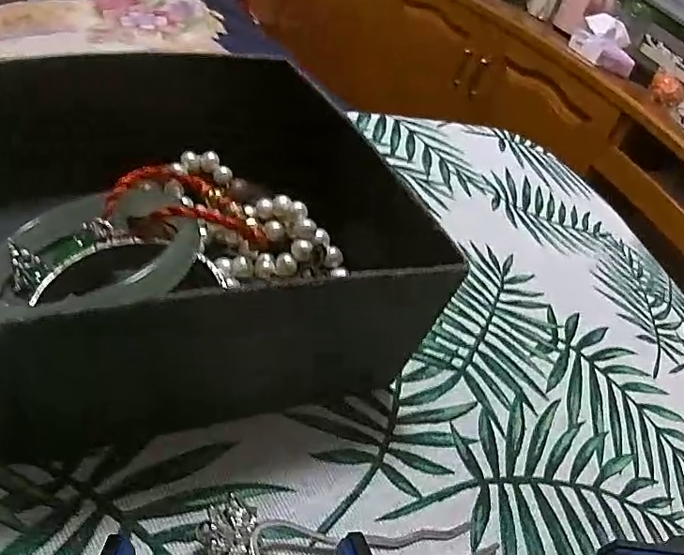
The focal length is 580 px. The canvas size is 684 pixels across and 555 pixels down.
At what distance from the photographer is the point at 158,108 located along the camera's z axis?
20.7 centimetres

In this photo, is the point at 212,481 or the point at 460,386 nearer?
the point at 212,481

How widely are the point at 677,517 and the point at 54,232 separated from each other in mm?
271

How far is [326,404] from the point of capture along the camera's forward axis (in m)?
0.177

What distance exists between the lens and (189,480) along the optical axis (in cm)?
14.2

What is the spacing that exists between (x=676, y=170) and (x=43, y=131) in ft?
4.243

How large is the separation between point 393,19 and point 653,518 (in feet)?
5.190

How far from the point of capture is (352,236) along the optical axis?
0.198m

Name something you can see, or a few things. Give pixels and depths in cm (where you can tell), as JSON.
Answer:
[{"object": "wooden dresser", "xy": [521, 59], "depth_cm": 126.8}, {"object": "jade bangle", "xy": [89, 275]}, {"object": "black open box", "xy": [202, 350], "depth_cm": 12.7}]

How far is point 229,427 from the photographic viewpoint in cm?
15.9

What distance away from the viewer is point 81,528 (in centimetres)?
12.2

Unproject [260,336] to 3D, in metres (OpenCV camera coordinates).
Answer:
(-0.019, 0.014, 0.134)

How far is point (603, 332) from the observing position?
10.78 inches

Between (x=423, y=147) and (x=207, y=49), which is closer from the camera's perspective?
(x=423, y=147)

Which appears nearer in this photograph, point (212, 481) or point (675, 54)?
point (212, 481)

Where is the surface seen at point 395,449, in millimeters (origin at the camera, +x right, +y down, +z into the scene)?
(18, 53, 175)

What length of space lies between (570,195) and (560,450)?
0.768ft

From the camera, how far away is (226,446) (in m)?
0.154
